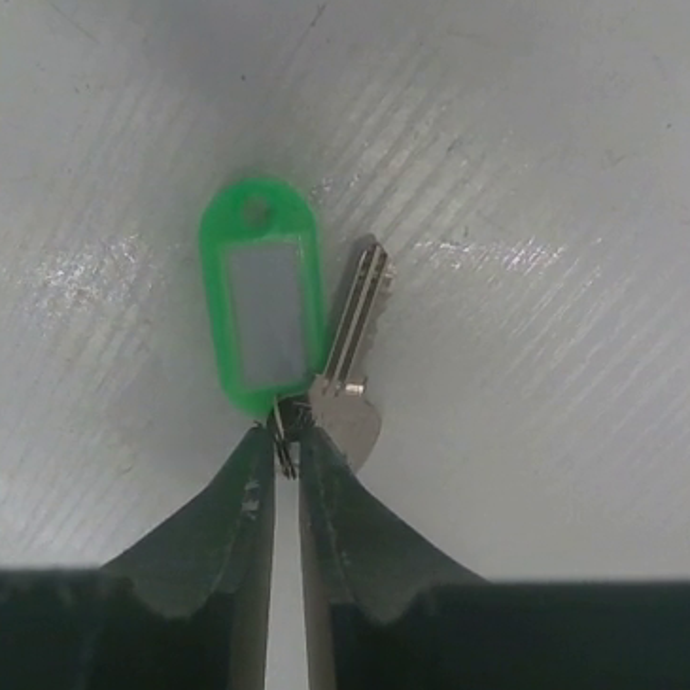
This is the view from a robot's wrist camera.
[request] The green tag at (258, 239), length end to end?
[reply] Best guess, 46 millimeters.
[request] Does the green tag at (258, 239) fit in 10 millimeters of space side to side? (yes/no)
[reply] No.
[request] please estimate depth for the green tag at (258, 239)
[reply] The depth is 139 millimeters.
